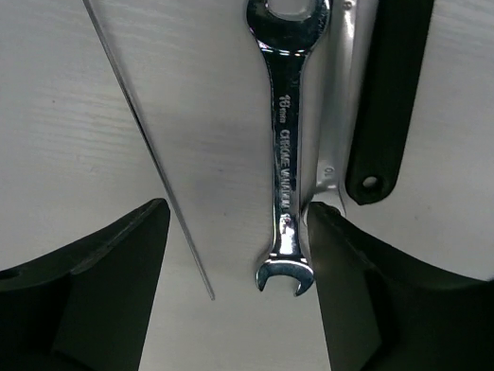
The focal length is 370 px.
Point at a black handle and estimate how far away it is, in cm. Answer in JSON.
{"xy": [393, 75], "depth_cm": 14.6}
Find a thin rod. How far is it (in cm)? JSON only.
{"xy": [133, 114], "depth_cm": 16.1}
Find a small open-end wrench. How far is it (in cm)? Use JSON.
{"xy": [283, 132], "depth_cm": 16.4}
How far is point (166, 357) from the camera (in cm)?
25.1
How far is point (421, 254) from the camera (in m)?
0.206
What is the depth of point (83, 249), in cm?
9.2
